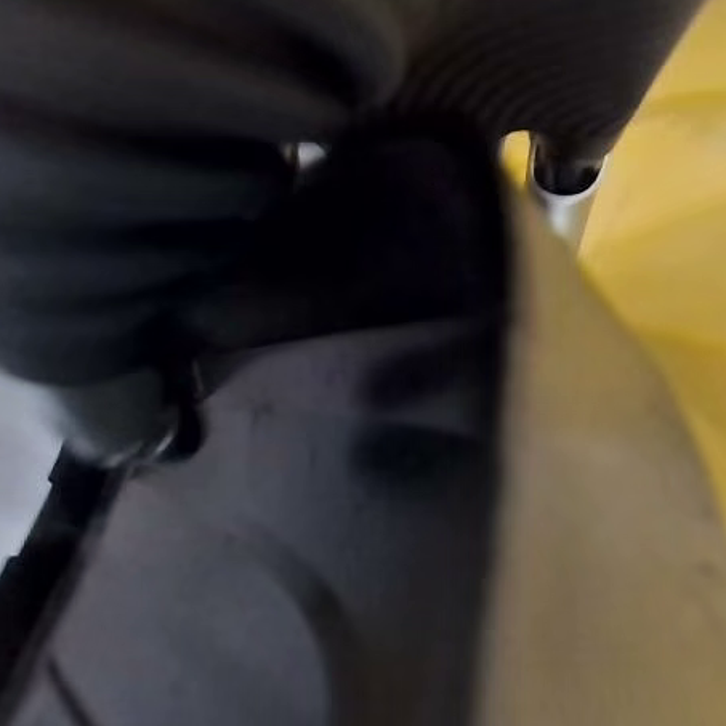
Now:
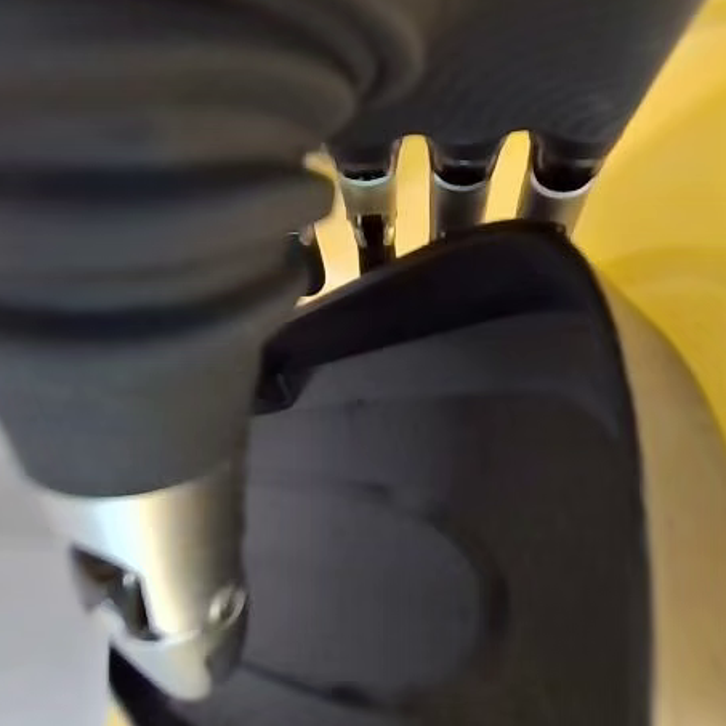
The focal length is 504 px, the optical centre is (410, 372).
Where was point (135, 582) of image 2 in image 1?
moved
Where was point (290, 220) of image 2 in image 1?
on the gripper
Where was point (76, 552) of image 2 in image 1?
on the gripper
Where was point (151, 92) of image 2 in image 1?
on the gripper
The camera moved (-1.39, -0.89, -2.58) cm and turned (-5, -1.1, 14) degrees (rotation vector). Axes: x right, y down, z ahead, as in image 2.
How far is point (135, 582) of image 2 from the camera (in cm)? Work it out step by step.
Same point in image 1: it moved, so can't triangulate
Depth: about 7.6 cm
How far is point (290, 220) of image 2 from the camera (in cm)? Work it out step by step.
Same point in image 1: it moves with the camera, so can't triangulate
Depth: about 5.5 cm
